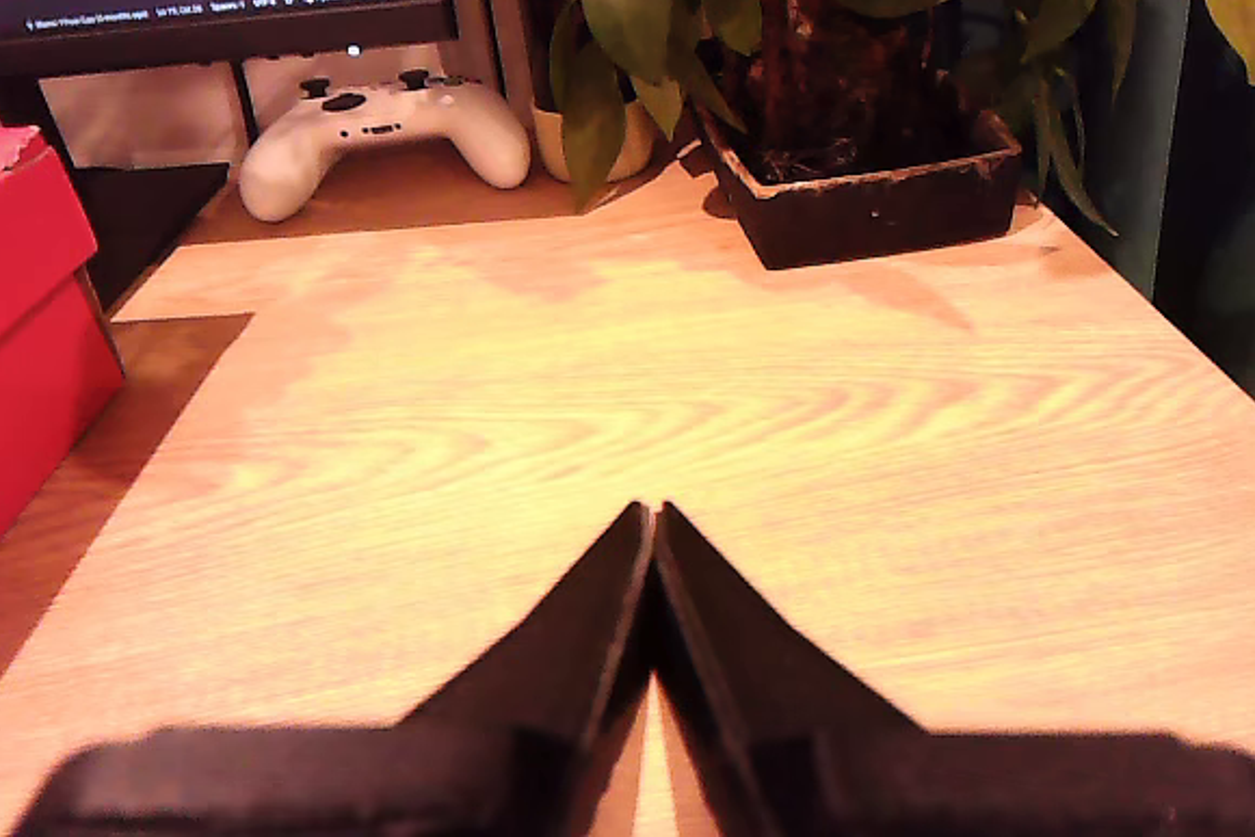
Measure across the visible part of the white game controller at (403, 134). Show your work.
True size: about 14.6 cm
Endpoints: (245, 158), (513, 119)
Size in the image = sqrt((513 - 245)^2 + (158 - 119)^2) = 271 px
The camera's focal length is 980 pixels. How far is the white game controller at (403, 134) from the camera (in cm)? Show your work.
Distance from the camera = focal length * true size / size in the image = 980 * 14.6 / 271 = 52.8 cm
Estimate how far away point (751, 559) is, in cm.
29.8
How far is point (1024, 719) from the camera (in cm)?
24.6
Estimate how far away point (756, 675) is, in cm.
8.6
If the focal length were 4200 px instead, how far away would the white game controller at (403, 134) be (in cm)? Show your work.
Distance from the camera = focal length * true size / size in the image = 4200 * 14.6 / 271 = 226.3 cm
